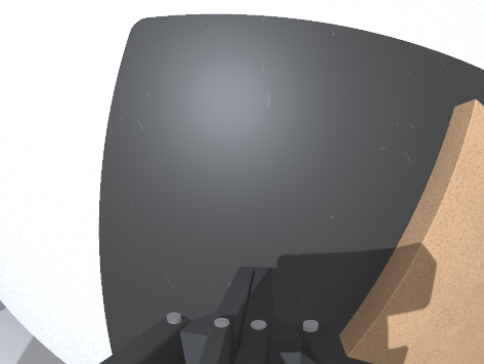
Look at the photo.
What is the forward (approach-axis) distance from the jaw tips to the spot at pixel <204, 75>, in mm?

The spot at pixel <204, 75>: 15 mm.

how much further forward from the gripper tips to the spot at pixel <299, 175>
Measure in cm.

1.4 cm from the fingertips.

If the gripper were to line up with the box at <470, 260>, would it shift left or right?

I'm going with right.

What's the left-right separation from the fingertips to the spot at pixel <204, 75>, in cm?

3.0 cm to the left.

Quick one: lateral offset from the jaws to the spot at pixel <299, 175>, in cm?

I'd say 2.2 cm to the right.

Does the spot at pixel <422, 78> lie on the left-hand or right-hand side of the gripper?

That's right.

